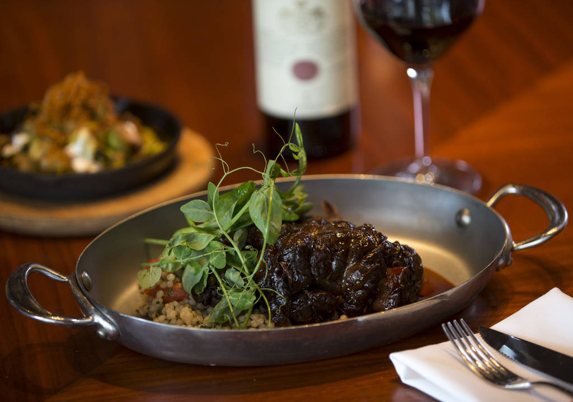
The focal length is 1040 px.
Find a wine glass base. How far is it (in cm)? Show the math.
Pixel: (434, 172)
Endpoints: (375, 169), (480, 178)
Apparent size = √((480 - 375)² + (178 - 169)²) = 105 px
Actual size ≈ 8.2 cm
Depth = focal length · actual size / apparent size = 1040 · 8.2 / 105 = 81.2 cm
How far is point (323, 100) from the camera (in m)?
0.818
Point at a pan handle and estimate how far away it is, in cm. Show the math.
Pixel: (47, 316)
Endpoints: (8, 279), (118, 332)
Apparent size = √((118 - 8)² + (332 - 279)²) = 122 px
Actual size ≈ 6.3 cm
Depth = focal length · actual size / apparent size = 1040 · 6.3 / 122 = 53.7 cm
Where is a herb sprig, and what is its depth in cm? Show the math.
Pixel: (232, 231)
Endpoints: (187, 291), (301, 133)
Apparent size = √((301 - 187)² + (291 - 133)²) = 195 px
Actual size ≈ 10.4 cm
Depth = focal length · actual size / apparent size = 1040 · 10.4 / 195 = 55.5 cm
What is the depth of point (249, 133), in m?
0.927
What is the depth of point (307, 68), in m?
0.807
